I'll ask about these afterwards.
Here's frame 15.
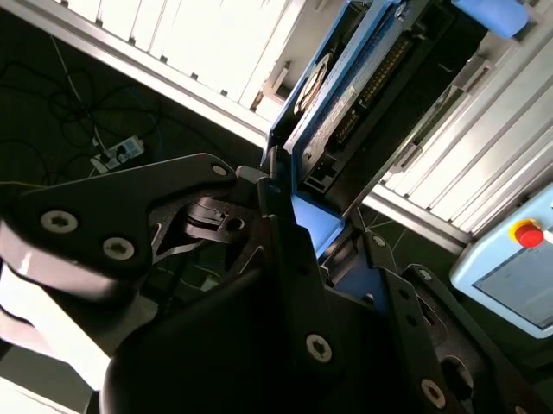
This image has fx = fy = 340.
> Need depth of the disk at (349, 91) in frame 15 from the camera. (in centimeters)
The disk at (349, 91) in frame 15 sits 12.9 cm from the camera.
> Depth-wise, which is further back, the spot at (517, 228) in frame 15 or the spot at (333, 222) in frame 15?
Seen from the camera, of the spot at (517, 228) in frame 15 and the spot at (333, 222) in frame 15 the further one is the spot at (517, 228) in frame 15.
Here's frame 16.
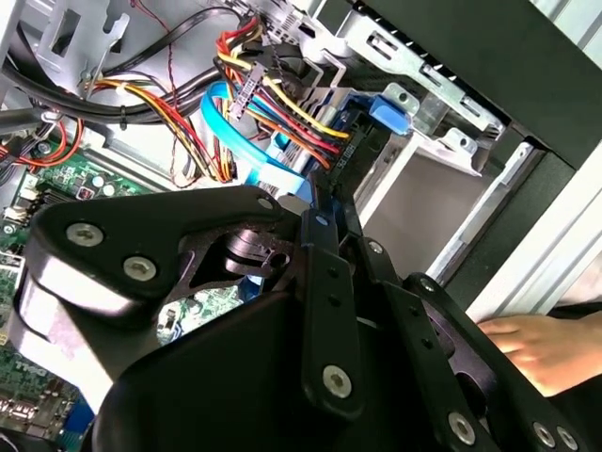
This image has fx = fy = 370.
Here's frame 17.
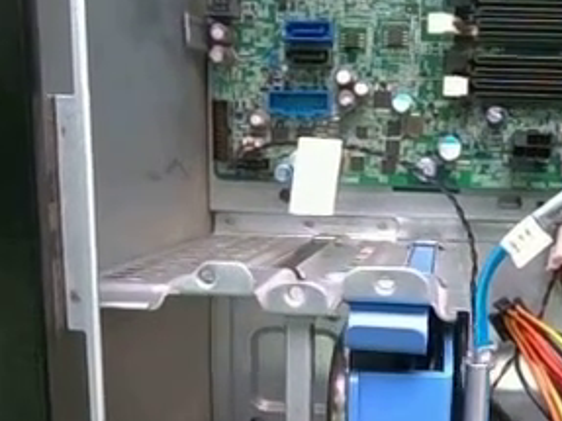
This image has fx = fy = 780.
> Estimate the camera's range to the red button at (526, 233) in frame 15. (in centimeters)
The red button at (526, 233) in frame 15 appears at a camera distance of 42.7 cm.
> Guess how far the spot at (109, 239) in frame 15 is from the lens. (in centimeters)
Along the camera's viewing axis, the spot at (109, 239) in frame 15 is 7.0 cm out.
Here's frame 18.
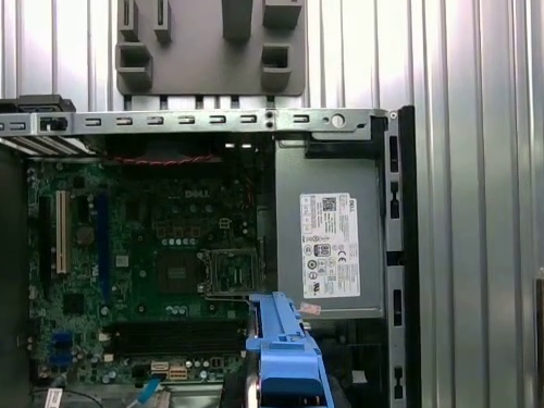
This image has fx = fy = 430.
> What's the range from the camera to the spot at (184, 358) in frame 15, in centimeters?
The camera sees the spot at (184, 358) in frame 15 at a depth of 6.0 cm.
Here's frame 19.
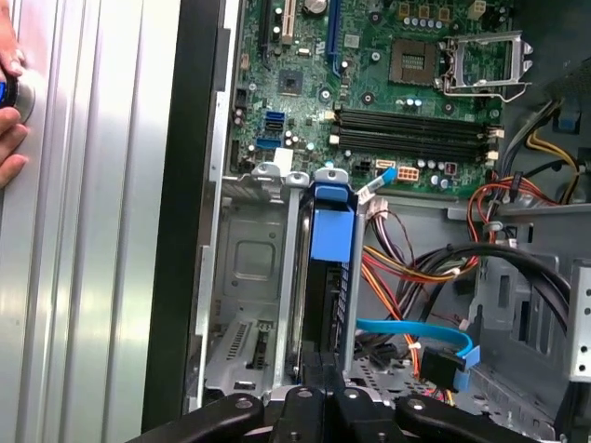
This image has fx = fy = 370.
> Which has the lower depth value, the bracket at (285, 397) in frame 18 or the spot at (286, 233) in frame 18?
Looking at the bracket at (285, 397) in frame 18 and the spot at (286, 233) in frame 18, the camera sits closer to the bracket at (285, 397) in frame 18.
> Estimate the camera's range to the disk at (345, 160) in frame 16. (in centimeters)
The z-distance from the camera to the disk at (345, 160) in frame 16 is 15.8 cm.
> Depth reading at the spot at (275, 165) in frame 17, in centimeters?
The spot at (275, 165) in frame 17 sits 29.9 cm from the camera.
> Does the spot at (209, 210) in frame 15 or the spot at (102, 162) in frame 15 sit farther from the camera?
Looking at the spot at (209, 210) in frame 15 and the spot at (102, 162) in frame 15, the one further back is the spot at (102, 162) in frame 15.
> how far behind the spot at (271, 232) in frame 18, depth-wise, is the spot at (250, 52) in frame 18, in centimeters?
The distance from the camera to the spot at (250, 52) in frame 18 exceeds that to the spot at (271, 232) in frame 18 by 11.6 cm.
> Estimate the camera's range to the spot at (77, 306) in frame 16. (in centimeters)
From where the picture was taken, the spot at (77, 306) in frame 16 is about 6.8 cm away.
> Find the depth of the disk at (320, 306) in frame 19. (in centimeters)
In camera coordinates, the disk at (320, 306) in frame 19 has a depth of 19.7 cm.
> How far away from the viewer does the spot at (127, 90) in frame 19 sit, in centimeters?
The camera depth at the spot at (127, 90) in frame 19 is 34.8 cm.
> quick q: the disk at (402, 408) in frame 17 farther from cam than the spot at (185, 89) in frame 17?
no
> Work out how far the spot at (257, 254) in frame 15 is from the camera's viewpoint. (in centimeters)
Measured from the camera, the spot at (257, 254) in frame 15 is 9.5 cm away.
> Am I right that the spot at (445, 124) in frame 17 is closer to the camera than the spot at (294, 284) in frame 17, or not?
no
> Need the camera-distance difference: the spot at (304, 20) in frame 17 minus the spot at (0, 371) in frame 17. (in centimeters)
Relative to the camera, the spot at (304, 20) in frame 17 is deeper than the spot at (0, 371) in frame 17 by 13.3 cm.
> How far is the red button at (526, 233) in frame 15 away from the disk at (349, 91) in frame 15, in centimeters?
A string stretched from the red button at (526, 233) in frame 15 to the disk at (349, 91) in frame 15 would measure 42.3 cm.
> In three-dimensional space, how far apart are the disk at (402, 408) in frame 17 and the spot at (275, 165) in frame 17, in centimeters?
The distance from the disk at (402, 408) in frame 17 to the spot at (275, 165) in frame 17 is 15.7 cm.
